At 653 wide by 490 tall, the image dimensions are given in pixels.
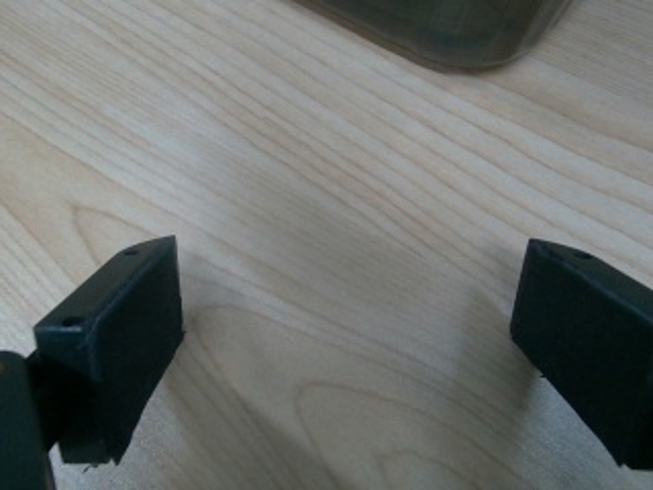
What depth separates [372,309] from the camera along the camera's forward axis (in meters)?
0.106

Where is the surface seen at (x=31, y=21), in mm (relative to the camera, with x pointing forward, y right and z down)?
(150, -104, -79)

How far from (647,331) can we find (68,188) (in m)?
0.131

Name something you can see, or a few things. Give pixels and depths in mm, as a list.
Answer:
- white lidded plastic box (443, 25): 144 mm

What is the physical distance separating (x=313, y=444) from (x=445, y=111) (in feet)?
0.332

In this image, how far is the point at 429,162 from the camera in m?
0.127

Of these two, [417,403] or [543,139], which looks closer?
[417,403]

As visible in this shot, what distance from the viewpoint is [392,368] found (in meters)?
0.099

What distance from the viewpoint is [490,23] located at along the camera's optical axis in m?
0.142

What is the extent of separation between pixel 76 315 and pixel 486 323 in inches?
3.36

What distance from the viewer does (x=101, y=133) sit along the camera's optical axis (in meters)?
0.127

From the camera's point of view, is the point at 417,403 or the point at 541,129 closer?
the point at 417,403

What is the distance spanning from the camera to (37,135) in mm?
126

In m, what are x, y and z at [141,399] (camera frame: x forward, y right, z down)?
(0.073, -0.031, 0.026)

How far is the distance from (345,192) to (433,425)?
0.061m

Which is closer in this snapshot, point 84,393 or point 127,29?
point 84,393

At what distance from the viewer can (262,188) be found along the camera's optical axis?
4.74 inches

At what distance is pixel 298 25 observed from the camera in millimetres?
153
